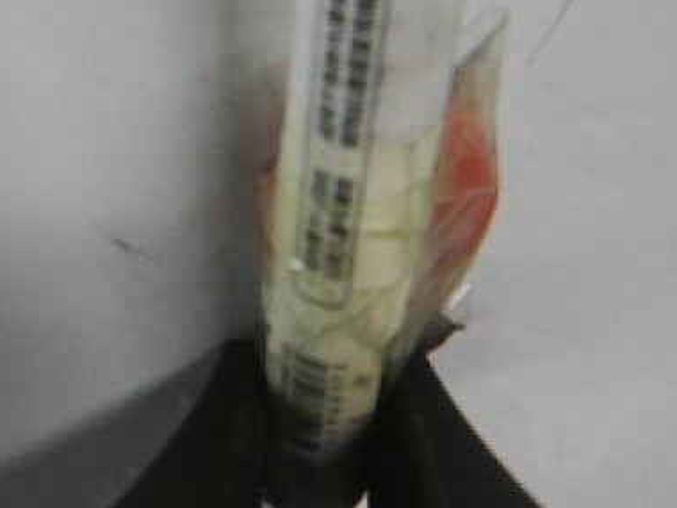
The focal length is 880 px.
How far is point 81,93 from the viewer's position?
96 millimetres

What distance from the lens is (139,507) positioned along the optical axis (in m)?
0.08

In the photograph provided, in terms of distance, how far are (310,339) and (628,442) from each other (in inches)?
3.66

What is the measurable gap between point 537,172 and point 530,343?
0.106 ft

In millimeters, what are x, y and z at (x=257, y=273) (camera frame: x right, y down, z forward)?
(-11, 3, 116)

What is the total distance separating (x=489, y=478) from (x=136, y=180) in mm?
51

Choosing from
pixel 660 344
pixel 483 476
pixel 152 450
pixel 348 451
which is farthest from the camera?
pixel 660 344

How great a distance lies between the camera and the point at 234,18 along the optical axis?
96 mm

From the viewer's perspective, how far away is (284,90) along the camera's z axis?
103 mm

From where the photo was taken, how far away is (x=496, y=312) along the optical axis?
137 millimetres

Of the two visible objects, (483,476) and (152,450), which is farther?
(152,450)

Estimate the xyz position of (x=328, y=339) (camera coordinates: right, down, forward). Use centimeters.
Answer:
(-0.1, 0.9, 9.6)

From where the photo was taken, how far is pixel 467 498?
82 mm

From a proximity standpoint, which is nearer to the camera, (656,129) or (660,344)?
(656,129)

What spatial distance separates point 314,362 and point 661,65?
0.211 ft

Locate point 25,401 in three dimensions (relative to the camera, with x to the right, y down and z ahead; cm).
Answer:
(-4.1, 1.9, 11.7)

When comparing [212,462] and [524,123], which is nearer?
[212,462]

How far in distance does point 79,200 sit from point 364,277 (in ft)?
0.12

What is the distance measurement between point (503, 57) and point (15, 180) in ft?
0.20

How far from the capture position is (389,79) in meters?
0.08

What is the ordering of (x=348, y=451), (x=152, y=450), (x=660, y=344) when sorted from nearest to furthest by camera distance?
(x=348, y=451) → (x=152, y=450) → (x=660, y=344)

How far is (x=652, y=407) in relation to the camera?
6.43 inches

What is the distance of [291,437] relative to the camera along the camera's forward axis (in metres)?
0.11
